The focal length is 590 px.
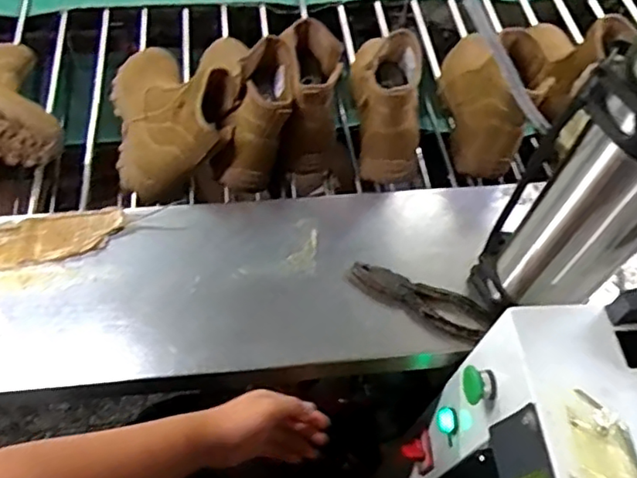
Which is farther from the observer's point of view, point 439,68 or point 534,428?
point 439,68

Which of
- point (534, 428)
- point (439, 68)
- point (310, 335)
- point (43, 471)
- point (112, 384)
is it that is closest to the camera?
point (43, 471)

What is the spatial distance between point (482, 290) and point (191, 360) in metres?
0.376

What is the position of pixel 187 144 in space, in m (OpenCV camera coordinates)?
(-0.175, -0.126, 0.785)

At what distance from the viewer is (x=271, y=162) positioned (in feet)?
2.795

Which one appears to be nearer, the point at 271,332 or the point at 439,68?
the point at 271,332

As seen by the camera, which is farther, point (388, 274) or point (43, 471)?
point (388, 274)

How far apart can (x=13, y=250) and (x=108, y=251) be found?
0.114 meters

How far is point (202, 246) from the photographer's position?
0.763 meters

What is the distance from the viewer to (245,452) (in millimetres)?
612

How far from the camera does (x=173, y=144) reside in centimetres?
79.2

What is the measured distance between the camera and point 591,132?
540mm

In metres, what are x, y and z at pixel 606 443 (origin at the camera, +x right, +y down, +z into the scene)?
(0.244, 0.174, 0.514)

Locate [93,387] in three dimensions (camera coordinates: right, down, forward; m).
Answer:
(-0.256, 0.169, 0.659)

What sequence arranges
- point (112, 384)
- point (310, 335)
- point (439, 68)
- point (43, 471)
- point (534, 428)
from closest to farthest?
point (43, 471)
point (534, 428)
point (112, 384)
point (310, 335)
point (439, 68)

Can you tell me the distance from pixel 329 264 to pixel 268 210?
114mm

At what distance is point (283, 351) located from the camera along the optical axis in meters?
0.712

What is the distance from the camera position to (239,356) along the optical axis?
695 millimetres

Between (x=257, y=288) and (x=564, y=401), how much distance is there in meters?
0.371

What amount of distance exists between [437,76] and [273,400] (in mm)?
678

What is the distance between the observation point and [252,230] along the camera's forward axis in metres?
0.782

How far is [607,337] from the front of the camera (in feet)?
1.876

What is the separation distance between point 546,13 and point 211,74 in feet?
2.540
